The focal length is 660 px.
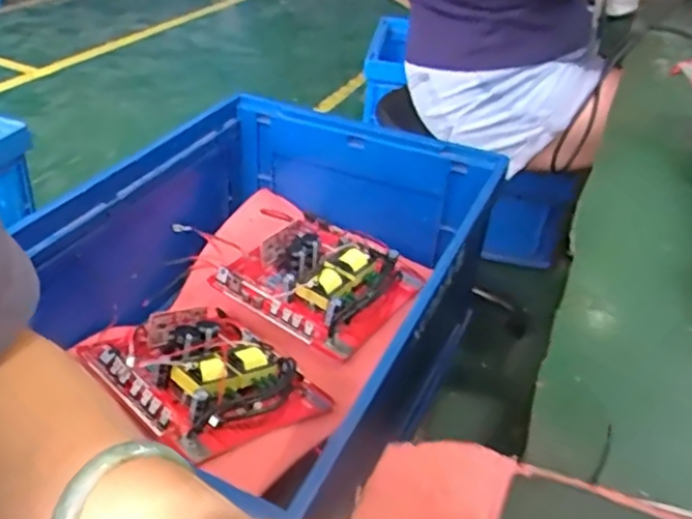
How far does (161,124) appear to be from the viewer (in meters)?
2.132

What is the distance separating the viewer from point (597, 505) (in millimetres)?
221

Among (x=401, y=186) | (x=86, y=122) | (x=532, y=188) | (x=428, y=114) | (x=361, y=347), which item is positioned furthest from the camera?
(x=86, y=122)

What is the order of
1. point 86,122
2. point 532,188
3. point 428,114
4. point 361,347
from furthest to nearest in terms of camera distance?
point 86,122 > point 532,188 > point 428,114 > point 361,347

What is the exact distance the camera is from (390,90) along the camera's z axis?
4.697ft

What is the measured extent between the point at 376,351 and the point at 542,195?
0.921 m

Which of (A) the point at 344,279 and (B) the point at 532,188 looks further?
(B) the point at 532,188

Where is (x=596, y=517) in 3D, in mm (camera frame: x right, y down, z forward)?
(83, 86, 221)

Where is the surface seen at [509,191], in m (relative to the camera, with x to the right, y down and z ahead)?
(0.383, -0.160, 1.581)

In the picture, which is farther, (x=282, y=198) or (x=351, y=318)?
(x=282, y=198)

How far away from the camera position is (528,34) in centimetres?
101.9

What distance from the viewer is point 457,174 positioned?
0.780 metres

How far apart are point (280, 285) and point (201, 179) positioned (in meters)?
0.224

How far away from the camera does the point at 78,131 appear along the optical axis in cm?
212.6

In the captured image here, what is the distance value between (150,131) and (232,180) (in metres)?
1.351

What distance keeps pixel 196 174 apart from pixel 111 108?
1.466 m

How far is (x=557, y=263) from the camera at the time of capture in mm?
1679

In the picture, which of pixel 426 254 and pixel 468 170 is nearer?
pixel 468 170

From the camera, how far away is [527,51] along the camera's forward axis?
1.043 m

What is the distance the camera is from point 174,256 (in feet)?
2.587

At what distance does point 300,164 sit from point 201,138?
5.25 inches

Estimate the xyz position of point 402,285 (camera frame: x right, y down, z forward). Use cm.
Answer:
(6.8, 3.1, 80.3)

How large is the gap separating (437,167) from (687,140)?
11.92 inches
